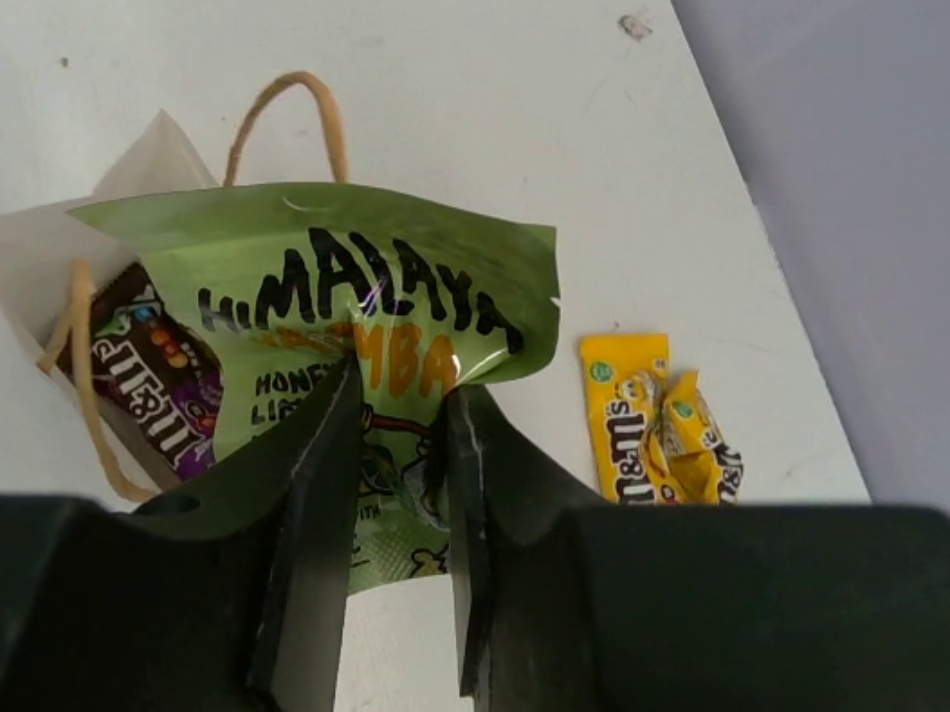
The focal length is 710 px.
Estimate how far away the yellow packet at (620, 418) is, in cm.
47.7
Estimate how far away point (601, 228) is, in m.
0.534
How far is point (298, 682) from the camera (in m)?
0.072
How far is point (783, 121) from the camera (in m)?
0.562
